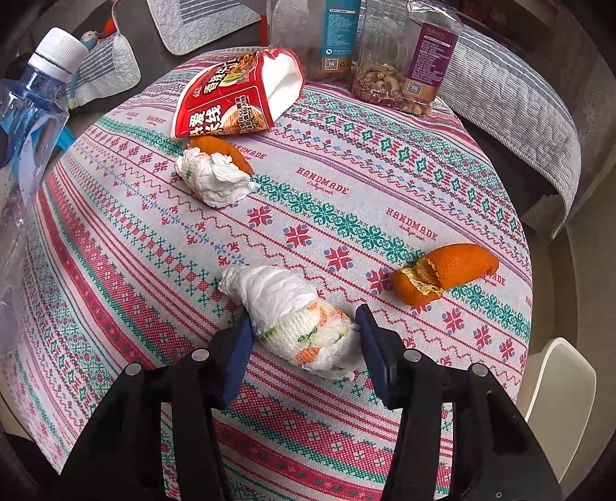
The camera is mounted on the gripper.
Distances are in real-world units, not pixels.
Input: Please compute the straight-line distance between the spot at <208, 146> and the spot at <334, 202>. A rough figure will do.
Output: Roughly 10 centimetres.
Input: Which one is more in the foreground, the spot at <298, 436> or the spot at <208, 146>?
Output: The spot at <298, 436> is closer to the camera.
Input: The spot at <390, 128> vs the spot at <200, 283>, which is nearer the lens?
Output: I'd say the spot at <200, 283>.
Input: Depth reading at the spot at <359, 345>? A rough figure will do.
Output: I'd estimate 10 centimetres.
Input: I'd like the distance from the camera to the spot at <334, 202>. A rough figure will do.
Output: It's 16 centimetres away.
